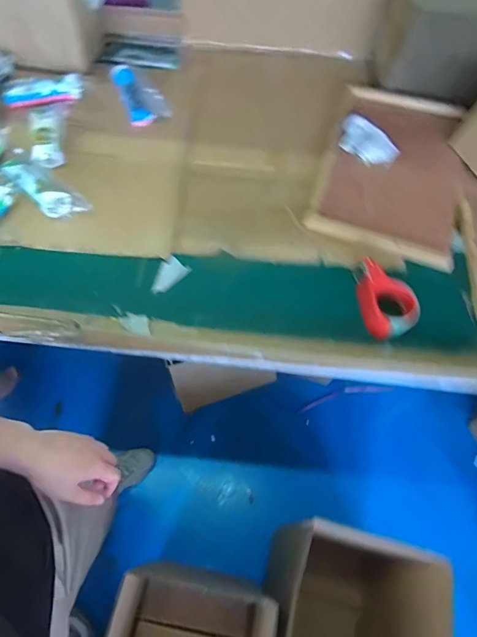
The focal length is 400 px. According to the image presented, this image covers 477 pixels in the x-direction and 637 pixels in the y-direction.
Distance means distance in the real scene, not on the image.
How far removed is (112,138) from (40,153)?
0.156 m

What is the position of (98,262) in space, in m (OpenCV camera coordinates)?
(-0.268, -0.106, 0.756)

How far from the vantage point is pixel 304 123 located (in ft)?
3.767

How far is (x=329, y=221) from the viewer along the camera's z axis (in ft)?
2.684

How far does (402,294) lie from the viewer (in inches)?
28.09

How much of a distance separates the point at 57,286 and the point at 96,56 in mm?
750

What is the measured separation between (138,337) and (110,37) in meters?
0.898

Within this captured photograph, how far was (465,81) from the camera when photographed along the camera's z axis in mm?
1077

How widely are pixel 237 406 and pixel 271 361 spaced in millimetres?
667

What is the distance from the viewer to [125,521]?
120.5cm

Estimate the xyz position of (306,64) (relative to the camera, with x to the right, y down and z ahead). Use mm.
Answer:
(191, -710, 1104)

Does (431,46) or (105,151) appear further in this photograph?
(431,46)

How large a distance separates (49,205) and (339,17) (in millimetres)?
914

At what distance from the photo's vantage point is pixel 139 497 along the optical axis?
124.5cm

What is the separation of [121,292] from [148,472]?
2.564ft

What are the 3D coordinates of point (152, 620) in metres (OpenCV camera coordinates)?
(-0.207, 0.726, 0.950)

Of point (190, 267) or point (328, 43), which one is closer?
point (190, 267)

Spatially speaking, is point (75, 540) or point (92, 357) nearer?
point (75, 540)

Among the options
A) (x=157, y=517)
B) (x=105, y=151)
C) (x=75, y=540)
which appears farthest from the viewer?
(x=157, y=517)

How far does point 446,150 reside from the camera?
0.905 metres

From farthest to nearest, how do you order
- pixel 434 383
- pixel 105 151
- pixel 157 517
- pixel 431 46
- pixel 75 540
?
pixel 157 517 > pixel 431 46 > pixel 105 151 > pixel 434 383 > pixel 75 540

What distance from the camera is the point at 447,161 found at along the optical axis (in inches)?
35.25

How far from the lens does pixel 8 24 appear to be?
0.978 meters
